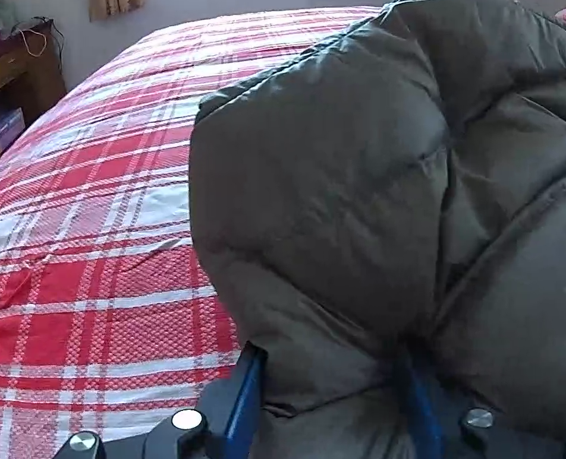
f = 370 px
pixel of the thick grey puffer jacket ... (445, 201)
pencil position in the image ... not in view
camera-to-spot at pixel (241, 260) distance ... 11.2 centimetres
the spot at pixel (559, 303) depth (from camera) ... 7.6 centimetres
